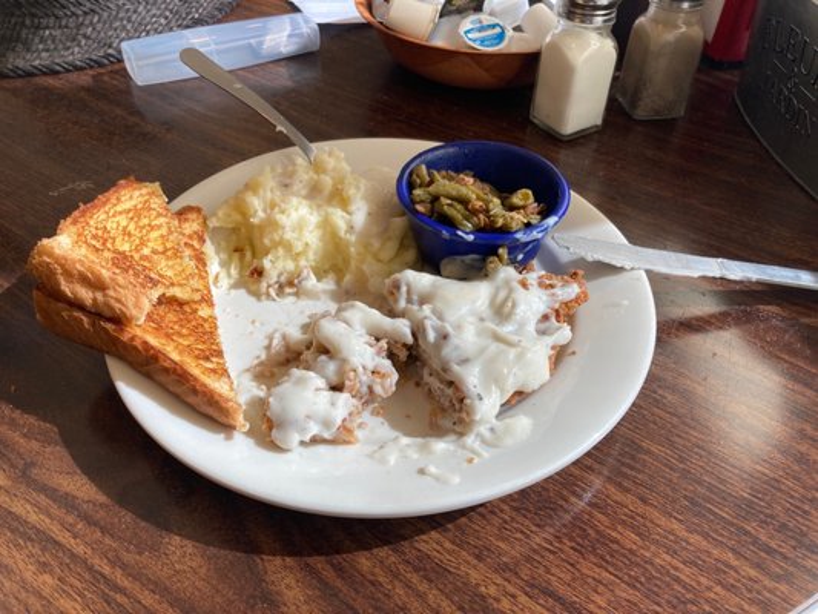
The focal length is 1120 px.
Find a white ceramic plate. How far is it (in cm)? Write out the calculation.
Pixel: (402, 484)
Edges: (154, 438), (651, 350)
Apparent span = √((651 - 154)² + (438 - 350)²) = 505 px
Actual span ≈ 22.4 cm
Depth = focal length × actual span / apparent span = 1120 × 22.4 / 505 = 49.7 cm
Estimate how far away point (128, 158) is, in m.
0.688
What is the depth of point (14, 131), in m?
0.711
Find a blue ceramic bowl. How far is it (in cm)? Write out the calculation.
Pixel: (501, 177)
Edges: (407, 214), (568, 186)
Apparent span = √((568 - 407)² + (214 - 186)²) = 163 px
Actual span ≈ 8.8 cm
Depth = focal length × actual span / apparent span = 1120 × 8.8 / 163 = 60.5 cm
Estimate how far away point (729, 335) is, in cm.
57.3
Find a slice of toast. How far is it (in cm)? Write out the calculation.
Pixel: (146, 284)
Edges: (75, 214), (241, 429)
Apparent span = √((241 - 75)² + (429 - 214)²) = 272 px
Actual span ≈ 12.8 cm
Depth = focal length × actual span / apparent span = 1120 × 12.8 / 272 = 52.7 cm
